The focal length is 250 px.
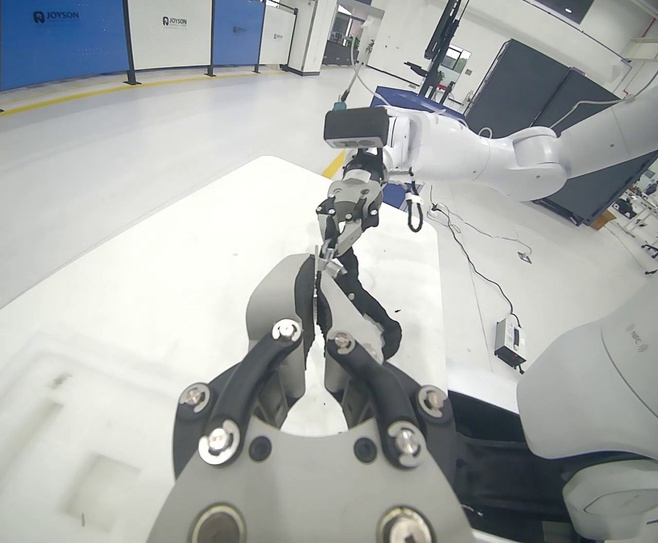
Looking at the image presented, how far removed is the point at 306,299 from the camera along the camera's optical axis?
11.1 centimetres

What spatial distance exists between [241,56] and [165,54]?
1.497m

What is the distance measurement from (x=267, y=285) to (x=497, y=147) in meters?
0.478

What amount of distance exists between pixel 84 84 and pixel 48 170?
5.355ft

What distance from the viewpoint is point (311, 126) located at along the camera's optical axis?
311.4 cm

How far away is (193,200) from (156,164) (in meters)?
1.505

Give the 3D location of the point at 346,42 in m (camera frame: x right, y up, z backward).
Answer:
(0.728, 5.276, -5.299)

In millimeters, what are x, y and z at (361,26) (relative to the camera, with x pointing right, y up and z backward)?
(1033, 5466, -5073)

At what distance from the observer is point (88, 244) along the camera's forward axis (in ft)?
3.507

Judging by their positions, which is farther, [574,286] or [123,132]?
[574,286]

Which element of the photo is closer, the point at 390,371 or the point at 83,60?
the point at 390,371

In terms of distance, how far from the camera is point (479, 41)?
4.317 meters

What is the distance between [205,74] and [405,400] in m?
4.772

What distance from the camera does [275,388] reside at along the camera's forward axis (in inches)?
3.29

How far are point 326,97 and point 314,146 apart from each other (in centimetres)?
233.8

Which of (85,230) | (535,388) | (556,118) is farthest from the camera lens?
(556,118)

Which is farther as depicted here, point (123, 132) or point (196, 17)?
point (196, 17)

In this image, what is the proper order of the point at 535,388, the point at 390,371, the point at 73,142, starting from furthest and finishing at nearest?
the point at 73,142
the point at 535,388
the point at 390,371

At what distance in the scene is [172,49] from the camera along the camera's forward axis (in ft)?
9.222

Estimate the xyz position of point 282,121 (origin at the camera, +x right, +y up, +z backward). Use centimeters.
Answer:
(-39.4, 188.9, -295.8)

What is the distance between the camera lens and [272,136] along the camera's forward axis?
8.391 ft

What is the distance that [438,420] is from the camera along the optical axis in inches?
2.65

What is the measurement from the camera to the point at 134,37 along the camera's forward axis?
2.323 metres
